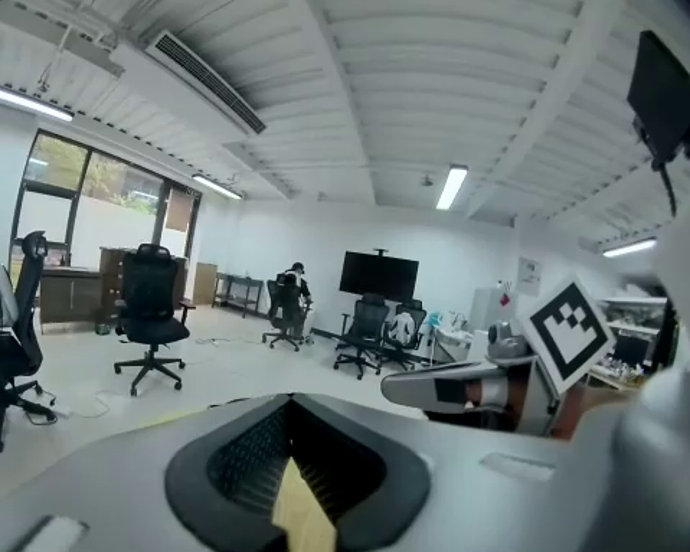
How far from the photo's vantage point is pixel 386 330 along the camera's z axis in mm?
3329

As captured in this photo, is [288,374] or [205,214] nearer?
[288,374]

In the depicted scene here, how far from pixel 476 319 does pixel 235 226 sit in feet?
17.432

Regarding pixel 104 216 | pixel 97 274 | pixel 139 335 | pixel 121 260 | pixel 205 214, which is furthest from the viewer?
pixel 205 214

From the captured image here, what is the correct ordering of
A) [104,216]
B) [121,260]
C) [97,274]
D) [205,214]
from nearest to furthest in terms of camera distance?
[97,274] < [121,260] < [104,216] < [205,214]

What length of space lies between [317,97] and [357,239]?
2.621 meters

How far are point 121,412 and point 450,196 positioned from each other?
400.1 cm

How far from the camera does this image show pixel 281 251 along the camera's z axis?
448.7 cm

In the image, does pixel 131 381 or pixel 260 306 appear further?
pixel 260 306

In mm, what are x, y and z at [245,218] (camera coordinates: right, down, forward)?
(-2317, -1427, 4768)

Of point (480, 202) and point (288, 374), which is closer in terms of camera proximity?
point (288, 374)

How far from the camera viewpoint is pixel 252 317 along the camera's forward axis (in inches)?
171.73

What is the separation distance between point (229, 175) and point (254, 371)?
3906 millimetres

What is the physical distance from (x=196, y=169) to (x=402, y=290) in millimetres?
4588

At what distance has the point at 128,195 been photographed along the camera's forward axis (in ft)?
8.645

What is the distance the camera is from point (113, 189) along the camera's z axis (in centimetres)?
231.6

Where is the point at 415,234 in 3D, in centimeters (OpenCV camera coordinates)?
(130.5, -76.8, 405.0)

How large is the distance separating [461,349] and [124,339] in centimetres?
357.3

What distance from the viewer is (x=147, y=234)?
3.153m

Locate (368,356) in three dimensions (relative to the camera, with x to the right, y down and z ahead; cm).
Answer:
(39.0, 125.7, 332.9)

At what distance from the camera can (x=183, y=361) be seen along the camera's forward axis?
1.764 meters

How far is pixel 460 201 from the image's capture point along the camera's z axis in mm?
3738

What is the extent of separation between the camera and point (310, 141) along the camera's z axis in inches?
107.45
